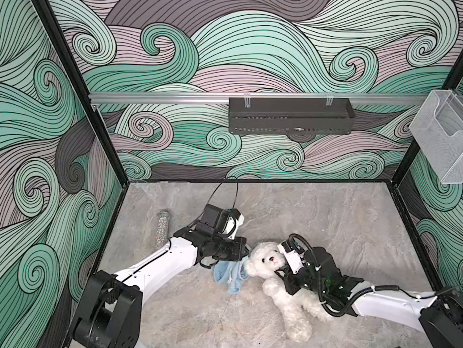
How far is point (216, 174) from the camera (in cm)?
123.7
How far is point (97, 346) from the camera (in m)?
0.443
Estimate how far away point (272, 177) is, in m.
1.286
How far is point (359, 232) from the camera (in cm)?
106.7
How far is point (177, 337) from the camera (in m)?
0.828
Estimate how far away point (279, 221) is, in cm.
110.1
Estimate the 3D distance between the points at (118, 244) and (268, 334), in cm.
60.9
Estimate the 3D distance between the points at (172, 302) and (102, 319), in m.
0.451
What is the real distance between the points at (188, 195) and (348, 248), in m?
0.661
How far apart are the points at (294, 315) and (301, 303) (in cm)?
6.0
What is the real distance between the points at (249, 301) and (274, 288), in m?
0.144
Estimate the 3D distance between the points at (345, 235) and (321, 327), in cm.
35.6
